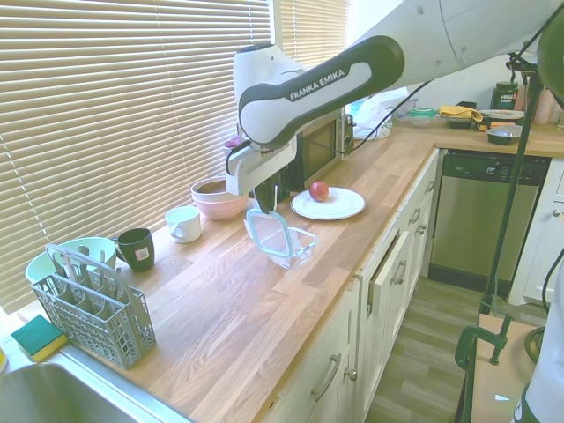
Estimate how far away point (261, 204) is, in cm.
78.2
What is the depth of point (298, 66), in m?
0.573
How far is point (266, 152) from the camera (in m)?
0.678
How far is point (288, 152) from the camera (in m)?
0.757
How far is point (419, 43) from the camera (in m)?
0.397
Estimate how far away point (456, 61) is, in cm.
40.5
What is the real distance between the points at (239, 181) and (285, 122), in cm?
19.3
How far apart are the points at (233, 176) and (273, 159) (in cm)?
11.0
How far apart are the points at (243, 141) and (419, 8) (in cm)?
36.8
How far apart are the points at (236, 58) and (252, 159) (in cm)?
17.6
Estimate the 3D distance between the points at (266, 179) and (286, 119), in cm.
25.5
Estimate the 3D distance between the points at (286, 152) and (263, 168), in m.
0.082
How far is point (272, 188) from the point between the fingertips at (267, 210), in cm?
6.0
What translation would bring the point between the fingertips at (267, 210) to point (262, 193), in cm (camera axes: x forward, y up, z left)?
-4.8, 3.6, 0.9
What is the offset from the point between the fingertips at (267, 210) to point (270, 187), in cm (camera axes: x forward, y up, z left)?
-4.3, 5.0, -0.8
